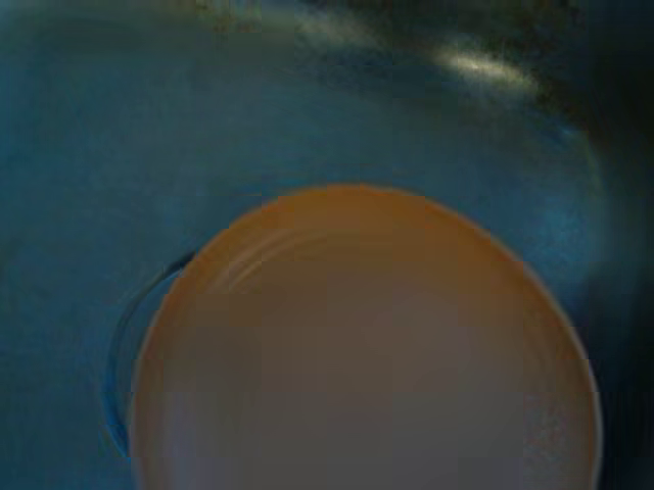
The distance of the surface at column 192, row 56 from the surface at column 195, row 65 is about 0.4 centimeters.
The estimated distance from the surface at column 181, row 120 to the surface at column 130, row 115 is 2.1 centimeters.
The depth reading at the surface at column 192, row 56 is 26.2 centimeters.
